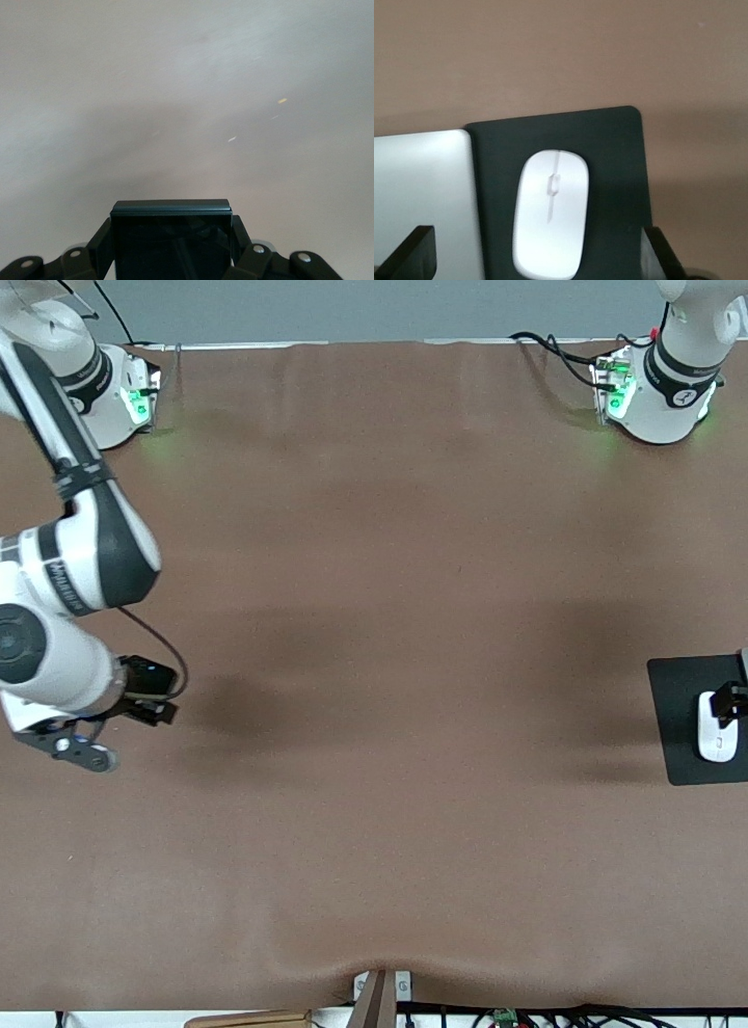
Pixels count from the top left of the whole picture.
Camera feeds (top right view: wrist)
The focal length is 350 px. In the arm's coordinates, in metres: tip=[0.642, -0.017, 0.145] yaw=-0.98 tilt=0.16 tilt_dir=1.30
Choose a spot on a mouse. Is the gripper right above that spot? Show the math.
Mouse: pixel (552, 215)
Going straight down, the gripper lands at: (565, 191)
Error right in the picture ≈ -0.012 m
Error up in the picture ≈ -0.021 m
Picture right, in the arm's axes = (cos(yaw), sin(yaw)) = (cos(-0.98), sin(-0.98)) = (0.557, -0.830)
Picture up, in the arm's axes = (-sin(yaw), cos(yaw)) = (0.830, 0.557)
Move = error right * picture right + error up * picture up = -0.012 * (0.557, -0.830) + (-0.021) * (0.830, 0.557) = (-0.024, -0.002) m
Goal = tip + move = (0.642, -0.017) + (-0.024, -0.002) = (0.618, -0.019) m
Distance to move = sqrt((-0.024)^2 + (-0.002)^2) = 0.024 m
Lined up (within 0.02 m)? 0.024 >= 0.02, so no
